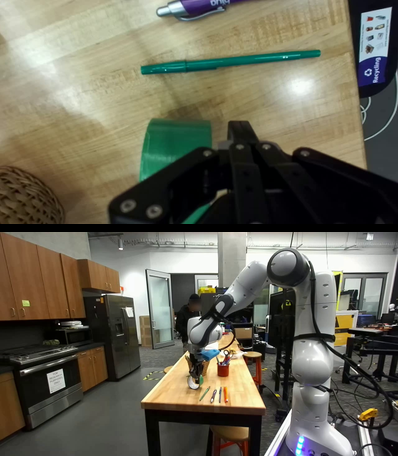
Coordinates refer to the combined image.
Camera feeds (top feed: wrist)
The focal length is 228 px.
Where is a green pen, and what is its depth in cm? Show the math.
Position in the image: (230, 61)
Edge pixels: (140, 70), (321, 54)
Apparent span = sqrt((321 - 140)^2 + (70 - 54)^2) = 182 px
Real span: about 15.6 cm
Distance from the camera = focal length * real span / apparent span = 228 * 15.6 / 182 = 19.5 cm
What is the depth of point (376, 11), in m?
0.61
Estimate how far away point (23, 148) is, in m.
0.23
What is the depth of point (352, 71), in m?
0.21
